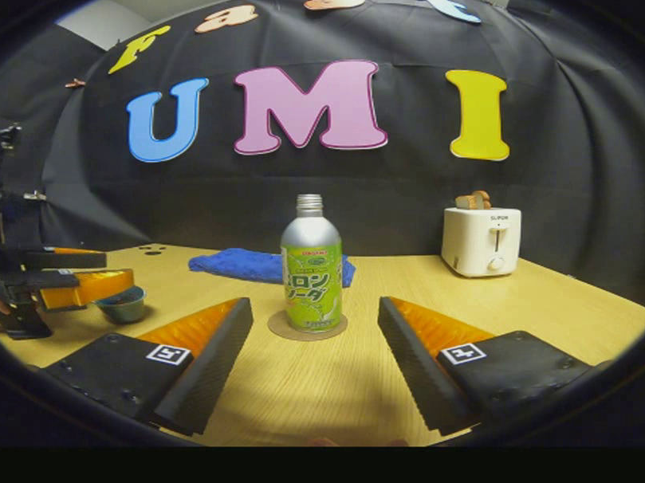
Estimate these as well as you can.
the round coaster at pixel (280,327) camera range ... 28.7 cm
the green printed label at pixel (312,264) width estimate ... 6.3 cm
